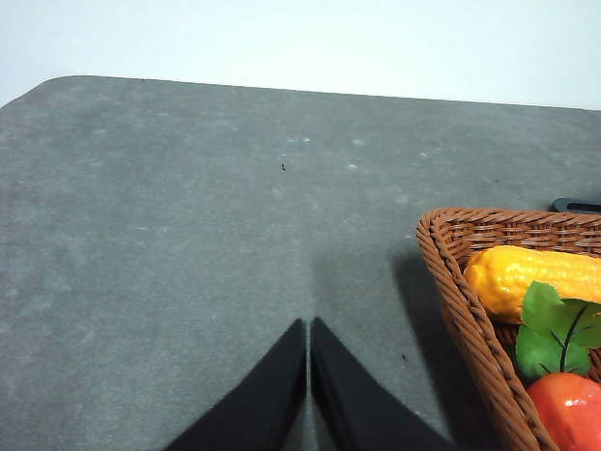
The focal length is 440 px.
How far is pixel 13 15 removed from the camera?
65.1cm

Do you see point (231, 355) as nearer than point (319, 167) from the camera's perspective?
Yes

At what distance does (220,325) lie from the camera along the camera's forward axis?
28.5cm

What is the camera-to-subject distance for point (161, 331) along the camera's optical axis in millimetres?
278

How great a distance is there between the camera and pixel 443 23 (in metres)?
0.679

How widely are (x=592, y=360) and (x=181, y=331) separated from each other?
0.833ft

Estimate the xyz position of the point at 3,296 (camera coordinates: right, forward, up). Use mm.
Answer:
(-193, 293, -47)

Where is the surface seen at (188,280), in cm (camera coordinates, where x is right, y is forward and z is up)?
(-8.0, 31.9, -4.0)

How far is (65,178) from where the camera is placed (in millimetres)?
427

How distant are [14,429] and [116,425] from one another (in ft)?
0.157

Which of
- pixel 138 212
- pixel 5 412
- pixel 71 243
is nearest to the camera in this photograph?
pixel 5 412

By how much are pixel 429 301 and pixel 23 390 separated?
0.255 m

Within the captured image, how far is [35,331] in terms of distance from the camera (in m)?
0.271

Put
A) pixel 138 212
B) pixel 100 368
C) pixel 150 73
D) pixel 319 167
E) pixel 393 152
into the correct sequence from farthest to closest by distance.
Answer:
1. pixel 150 73
2. pixel 393 152
3. pixel 319 167
4. pixel 138 212
5. pixel 100 368

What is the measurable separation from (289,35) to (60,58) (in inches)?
13.91

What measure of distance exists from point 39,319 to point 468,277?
267 millimetres

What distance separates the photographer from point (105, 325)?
27.9 centimetres

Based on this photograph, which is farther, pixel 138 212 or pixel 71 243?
pixel 138 212

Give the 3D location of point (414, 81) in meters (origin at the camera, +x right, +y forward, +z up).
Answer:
(0.190, 0.730, 0.241)

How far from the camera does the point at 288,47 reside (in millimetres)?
693

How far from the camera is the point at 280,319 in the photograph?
29.4 centimetres

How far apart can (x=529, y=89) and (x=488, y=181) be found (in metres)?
0.360

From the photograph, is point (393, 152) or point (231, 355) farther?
point (393, 152)
